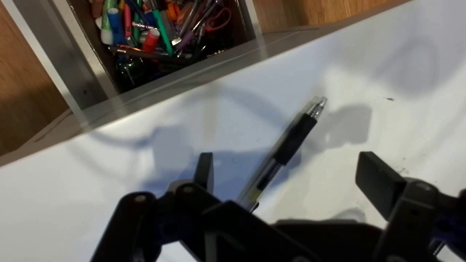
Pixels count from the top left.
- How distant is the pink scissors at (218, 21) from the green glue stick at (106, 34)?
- 19.2 cm
